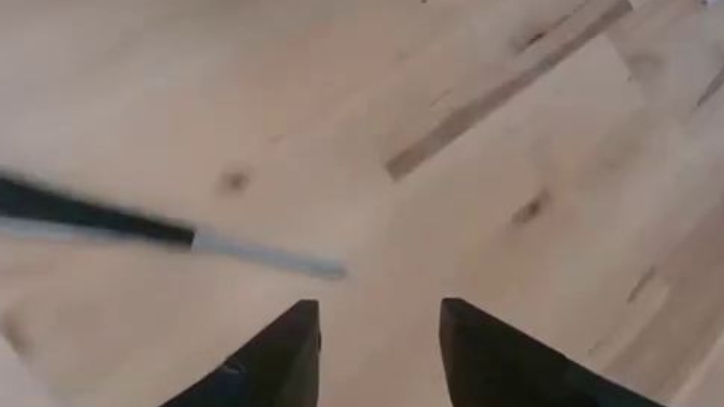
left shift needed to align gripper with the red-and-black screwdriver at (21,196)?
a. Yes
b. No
a
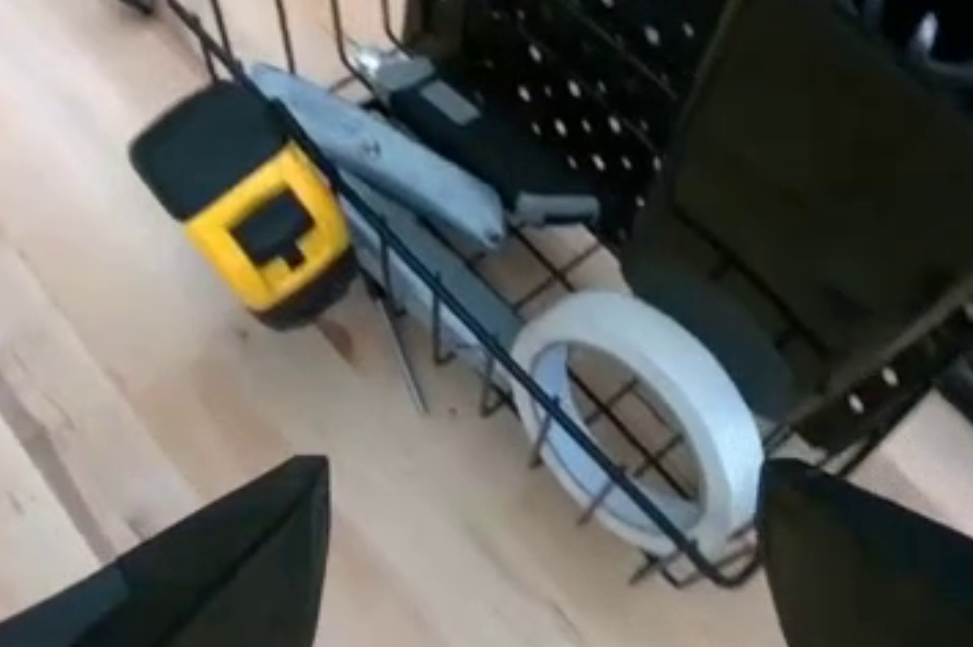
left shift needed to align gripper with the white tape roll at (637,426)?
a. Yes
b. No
b
